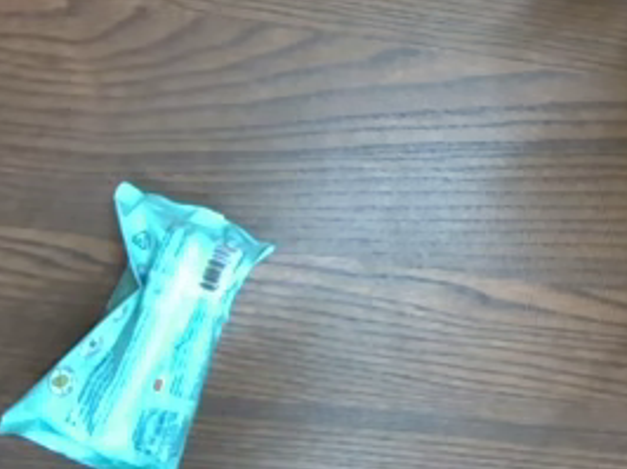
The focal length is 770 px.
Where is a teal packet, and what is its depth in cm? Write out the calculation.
Pixel: (107, 411)
Edges: (84, 462), (190, 205)
Size in the image = √((190 - 84)² + (462 - 205)²) = 278 px
Physical size ≈ 12.2 cm
Depth = focal length × physical size / size in the image = 770 × 12.2 / 278 = 33.8 cm
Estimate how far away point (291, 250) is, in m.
0.394
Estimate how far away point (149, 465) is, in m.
0.336
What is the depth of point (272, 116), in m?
0.404
